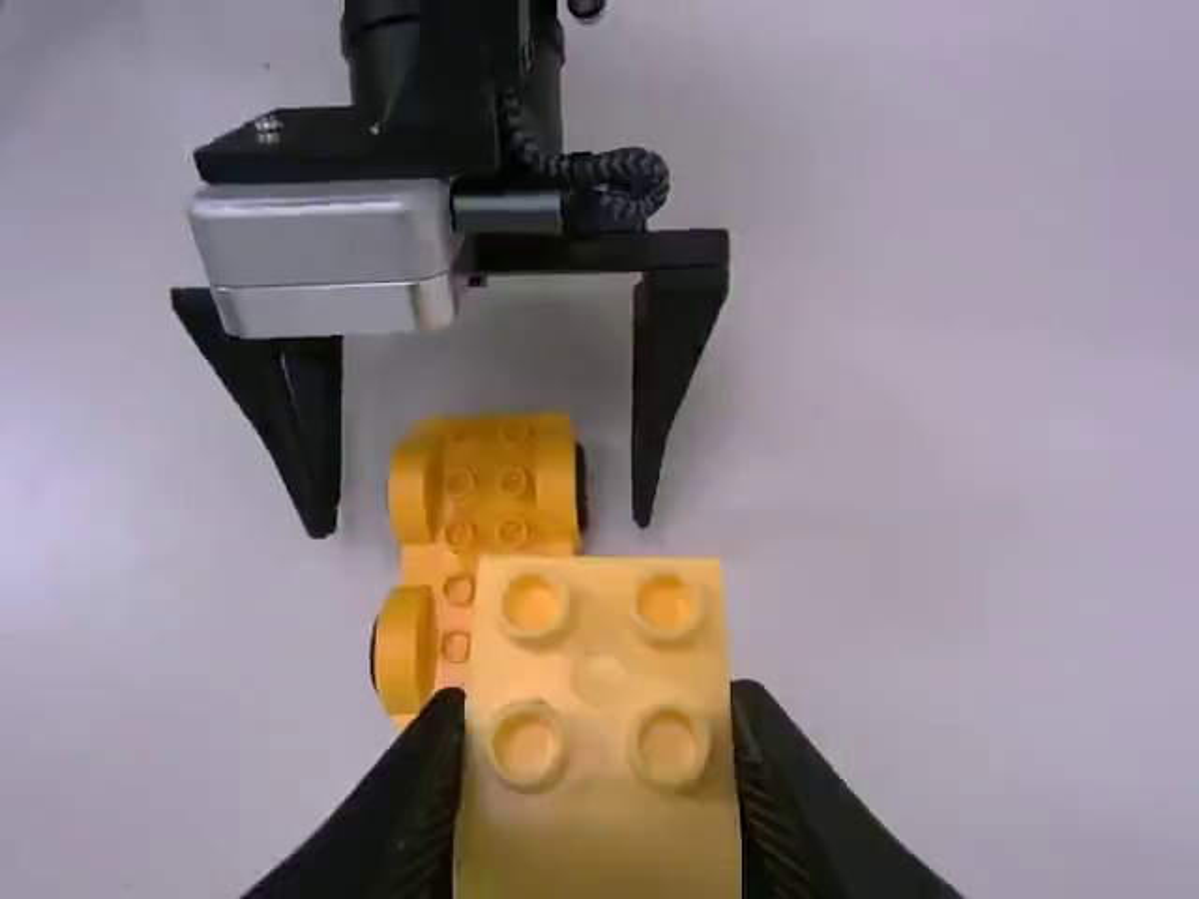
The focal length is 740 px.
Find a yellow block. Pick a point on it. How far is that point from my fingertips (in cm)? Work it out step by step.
Where the fingertips would meet: at (607, 727), depth ≈ 9.5 cm
Yellow block: at (596, 781), depth ≈ 8.5 cm
Forward = object depth − fingertip depth = 8.5 − 9.5 = -1.0 cm
Right of the fingertips ≈ -0.1 cm
Down from the fingertips ≈ 0.3 cm
Straight-line distance = √(forward² + right² + down²) = √((-1.0)² + (-0.1)² + 0.3²) = 1.0 cm
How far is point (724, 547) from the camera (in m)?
0.235
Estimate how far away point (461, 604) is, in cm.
21.0
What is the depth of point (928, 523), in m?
0.235
